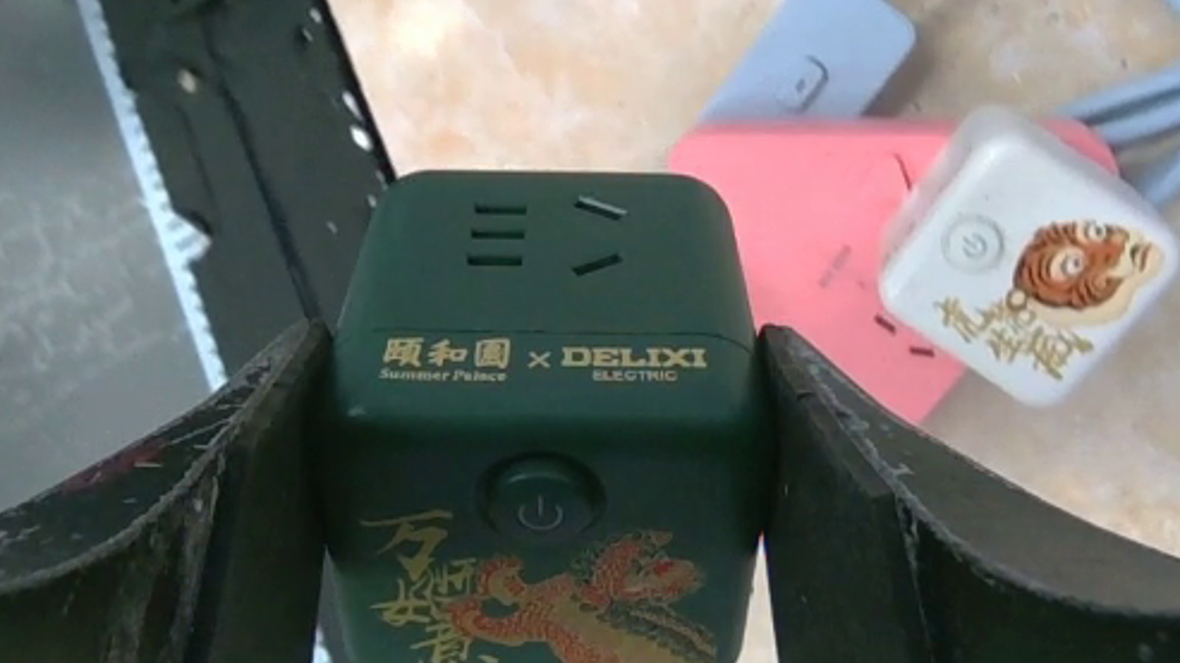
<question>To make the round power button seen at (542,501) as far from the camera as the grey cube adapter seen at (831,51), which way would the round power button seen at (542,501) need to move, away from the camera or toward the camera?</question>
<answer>away from the camera</answer>
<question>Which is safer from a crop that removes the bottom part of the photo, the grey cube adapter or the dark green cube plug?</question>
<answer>the grey cube adapter</answer>
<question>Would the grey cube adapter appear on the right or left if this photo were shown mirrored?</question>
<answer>left</answer>
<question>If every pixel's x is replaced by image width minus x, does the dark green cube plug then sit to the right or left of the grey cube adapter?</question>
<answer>right</answer>
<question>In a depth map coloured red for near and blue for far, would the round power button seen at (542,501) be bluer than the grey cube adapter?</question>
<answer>no</answer>
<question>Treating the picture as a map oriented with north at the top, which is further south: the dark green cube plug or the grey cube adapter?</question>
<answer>the dark green cube plug</answer>
